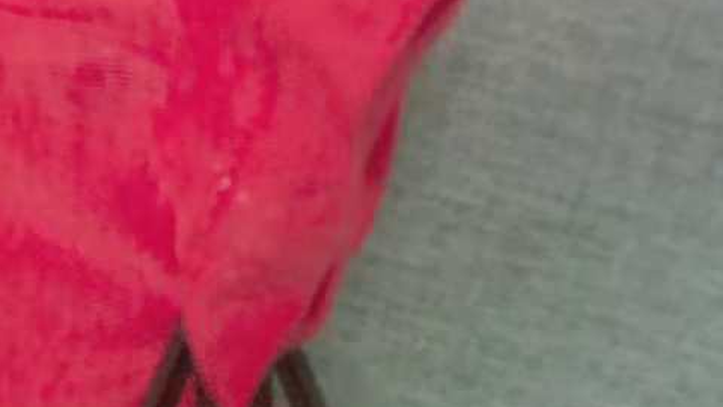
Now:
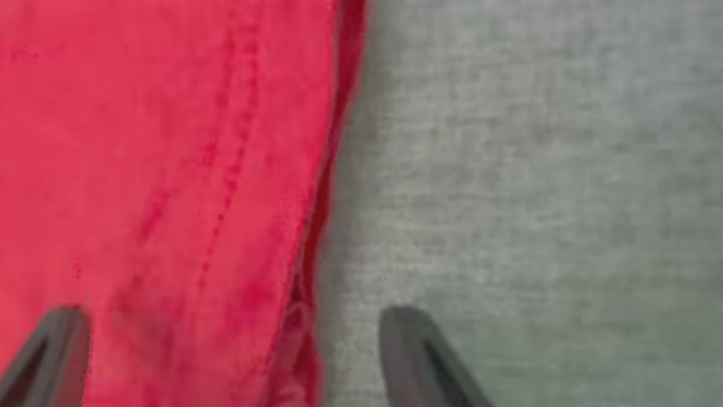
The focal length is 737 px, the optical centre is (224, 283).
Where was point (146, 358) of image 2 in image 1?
[174, 87]
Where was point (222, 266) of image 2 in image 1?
out of view
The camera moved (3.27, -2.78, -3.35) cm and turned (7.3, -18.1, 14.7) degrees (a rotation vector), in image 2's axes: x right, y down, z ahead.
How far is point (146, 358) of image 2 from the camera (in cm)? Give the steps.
Match in image 1: (174, 87)
Lens distortion: small
Without the rotation = (174, 87) rotated by (-7.3, 18.1, -14.7) degrees = (370, 171)
Shift in x = 370 − 146 = 224 px
Pixels from centre = 370 − 224 = 146 px
Depth = (focal length × move right − pixels from centre × move ahead) ÷ shift = (737 × 3.27 − 146 × (-3.35)) ÷ 224 = (2409.99 − (-489.1)) ÷ 224 = 2899.09 ÷ 224 = 12.9 cm
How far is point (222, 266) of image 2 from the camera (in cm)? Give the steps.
Match in image 1: out of view, so can't triangulate
Estimated depth ≈ 12.0 cm
